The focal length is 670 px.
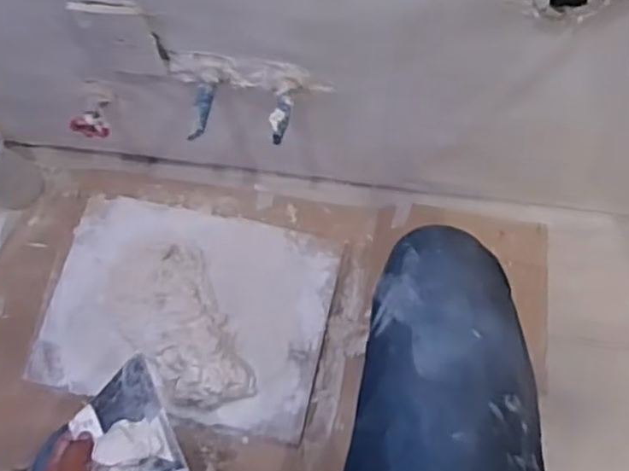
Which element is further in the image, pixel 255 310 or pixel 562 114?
pixel 255 310

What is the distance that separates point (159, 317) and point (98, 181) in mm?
262

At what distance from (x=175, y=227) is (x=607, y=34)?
0.65m

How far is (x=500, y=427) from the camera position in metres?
0.65

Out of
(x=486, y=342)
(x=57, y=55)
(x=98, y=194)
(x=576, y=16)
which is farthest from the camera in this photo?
(x=98, y=194)

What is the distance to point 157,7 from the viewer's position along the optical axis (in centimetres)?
66.5

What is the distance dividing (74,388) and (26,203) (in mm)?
290

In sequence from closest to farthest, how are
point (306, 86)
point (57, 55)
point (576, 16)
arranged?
point (576, 16)
point (306, 86)
point (57, 55)

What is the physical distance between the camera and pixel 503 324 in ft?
2.37

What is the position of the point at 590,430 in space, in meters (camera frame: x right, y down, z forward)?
(0.376, 0.265, 0.912)

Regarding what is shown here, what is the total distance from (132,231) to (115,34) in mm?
382

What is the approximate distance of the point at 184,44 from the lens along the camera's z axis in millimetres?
717

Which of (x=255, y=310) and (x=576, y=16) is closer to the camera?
(x=576, y=16)

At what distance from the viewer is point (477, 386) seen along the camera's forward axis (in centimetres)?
66.5

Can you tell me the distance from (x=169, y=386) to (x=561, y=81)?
635 mm

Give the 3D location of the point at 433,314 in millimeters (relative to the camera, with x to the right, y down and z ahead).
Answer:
(128, 84, 719)

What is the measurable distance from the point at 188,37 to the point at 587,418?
720 mm

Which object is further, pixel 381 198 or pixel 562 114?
pixel 381 198

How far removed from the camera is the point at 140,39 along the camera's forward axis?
2.331 ft

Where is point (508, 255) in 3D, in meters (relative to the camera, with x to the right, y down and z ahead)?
(0.287, 0.029, 0.980)

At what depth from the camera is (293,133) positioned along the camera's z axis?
3.052 feet

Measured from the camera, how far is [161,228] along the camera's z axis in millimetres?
1016

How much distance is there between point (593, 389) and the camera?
92.1cm
